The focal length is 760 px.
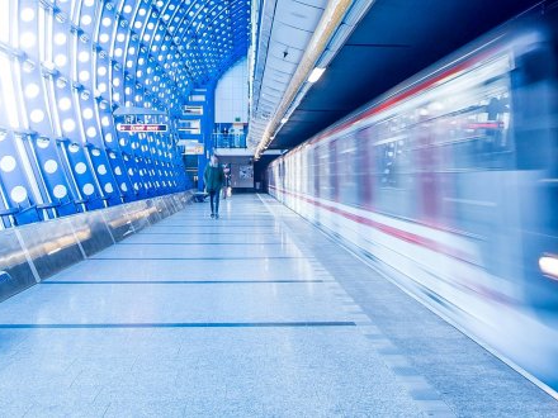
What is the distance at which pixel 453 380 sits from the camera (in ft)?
12.9

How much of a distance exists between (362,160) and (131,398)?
716 cm

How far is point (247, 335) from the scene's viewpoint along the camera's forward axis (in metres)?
5.09

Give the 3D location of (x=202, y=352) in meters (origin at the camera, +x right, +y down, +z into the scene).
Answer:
(-0.47, 0.87, 4.55)

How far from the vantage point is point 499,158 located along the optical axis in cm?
475

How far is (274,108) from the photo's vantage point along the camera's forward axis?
809 inches

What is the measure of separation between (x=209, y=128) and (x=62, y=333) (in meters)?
28.6

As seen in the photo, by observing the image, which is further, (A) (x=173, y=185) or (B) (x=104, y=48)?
(A) (x=173, y=185)

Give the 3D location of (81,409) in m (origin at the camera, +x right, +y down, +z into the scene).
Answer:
(-0.90, 0.91, 3.40)

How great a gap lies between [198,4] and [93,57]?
20.7 metres

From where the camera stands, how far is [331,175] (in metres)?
13.9

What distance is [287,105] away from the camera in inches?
671

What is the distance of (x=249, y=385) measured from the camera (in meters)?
3.82

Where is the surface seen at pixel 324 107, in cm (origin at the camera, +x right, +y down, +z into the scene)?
(99, -230, 1711)

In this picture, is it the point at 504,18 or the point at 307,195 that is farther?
the point at 307,195

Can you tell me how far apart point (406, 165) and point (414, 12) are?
1512mm

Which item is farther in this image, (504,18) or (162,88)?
(162,88)

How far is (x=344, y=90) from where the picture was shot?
14118mm

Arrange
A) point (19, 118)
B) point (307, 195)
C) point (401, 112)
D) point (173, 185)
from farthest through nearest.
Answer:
point (173, 185) → point (307, 195) → point (19, 118) → point (401, 112)

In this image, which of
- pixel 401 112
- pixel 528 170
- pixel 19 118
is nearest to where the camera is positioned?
pixel 528 170

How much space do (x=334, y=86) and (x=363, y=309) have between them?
795 cm

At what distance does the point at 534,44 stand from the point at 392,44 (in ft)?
17.2

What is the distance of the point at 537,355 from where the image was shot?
13.5 ft
